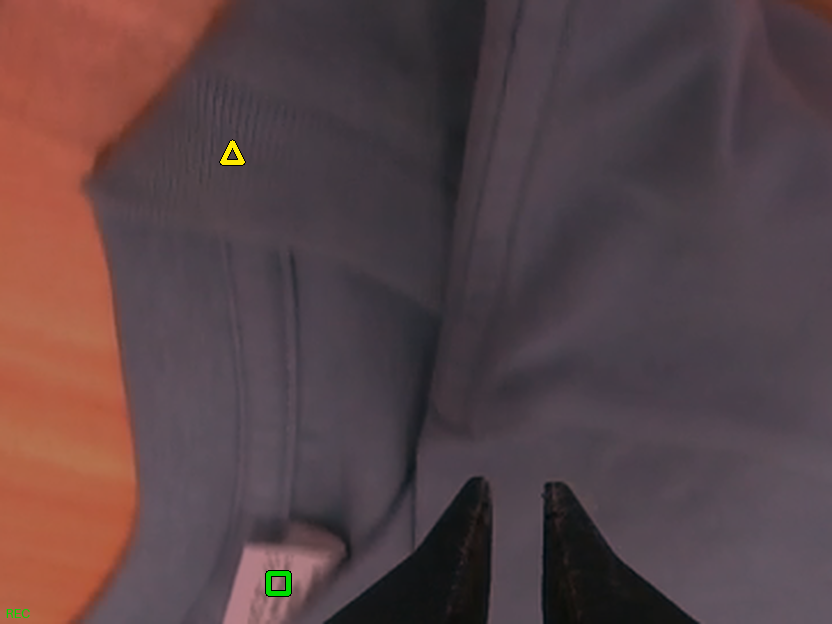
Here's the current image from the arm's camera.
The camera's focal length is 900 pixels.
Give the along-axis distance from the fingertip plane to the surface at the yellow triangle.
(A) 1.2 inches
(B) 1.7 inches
A
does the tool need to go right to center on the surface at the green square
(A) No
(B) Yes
A
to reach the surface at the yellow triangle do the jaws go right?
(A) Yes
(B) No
B
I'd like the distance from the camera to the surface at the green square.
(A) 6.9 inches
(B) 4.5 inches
A
